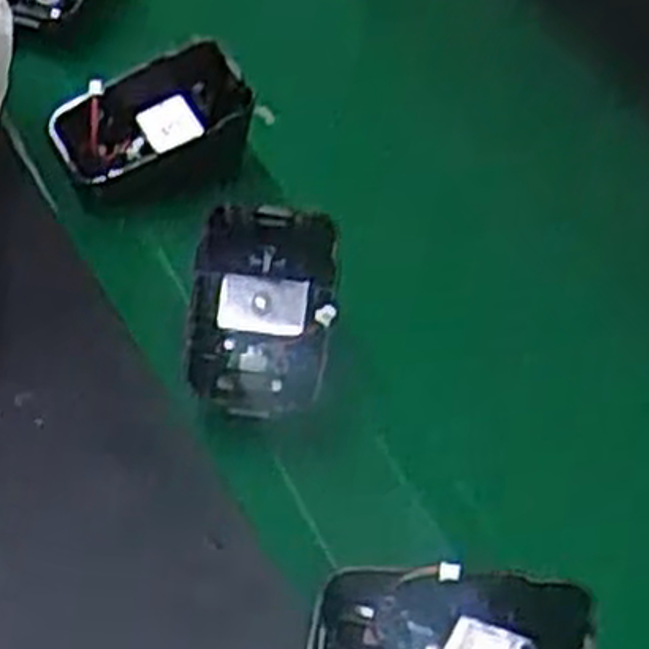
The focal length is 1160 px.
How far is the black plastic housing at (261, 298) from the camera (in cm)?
36.7
